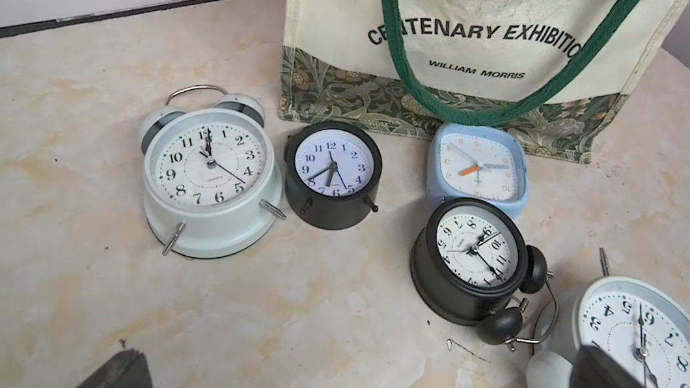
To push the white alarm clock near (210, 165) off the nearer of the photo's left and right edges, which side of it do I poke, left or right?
Right
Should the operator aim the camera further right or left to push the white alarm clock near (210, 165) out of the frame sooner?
Right
